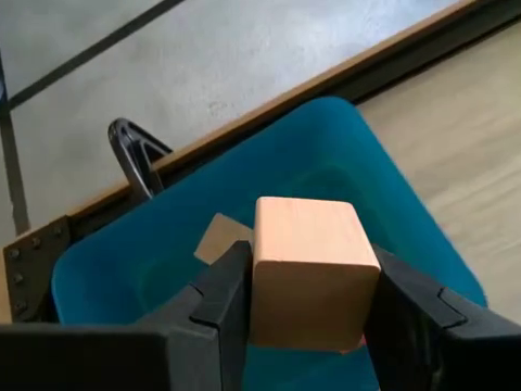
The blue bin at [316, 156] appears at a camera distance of 0.222 m.
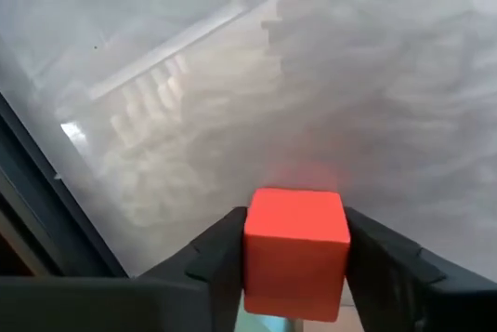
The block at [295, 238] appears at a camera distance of 0.083 m.
